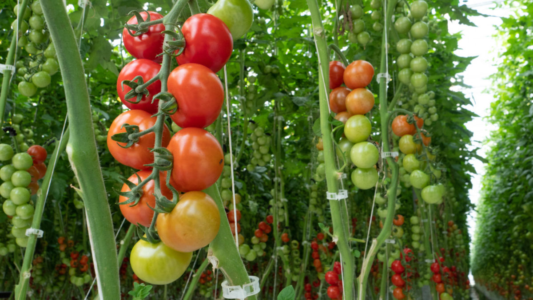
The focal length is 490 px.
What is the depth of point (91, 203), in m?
0.517
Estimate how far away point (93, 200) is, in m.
0.518
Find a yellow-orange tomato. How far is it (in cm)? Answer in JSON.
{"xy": [189, 223], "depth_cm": 50.1}
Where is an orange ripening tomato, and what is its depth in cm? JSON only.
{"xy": [195, 159], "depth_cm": 51.7}
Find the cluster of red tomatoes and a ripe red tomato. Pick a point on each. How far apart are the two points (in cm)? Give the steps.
Cluster of red tomatoes: pixel (181, 146), depth ≈ 52.3 cm
Ripe red tomato: pixel (195, 95), depth ≈ 52.8 cm
Offset in the image plane ≈ 5.7 cm
Depth offset = 52.8 - 52.3 = 0.5 cm
Distance = sqrt(offset in the image plane^2 + depth offset^2) = sqrt(5.7^2 + 0.5^2) = 5.7 cm
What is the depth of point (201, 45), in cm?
55.2
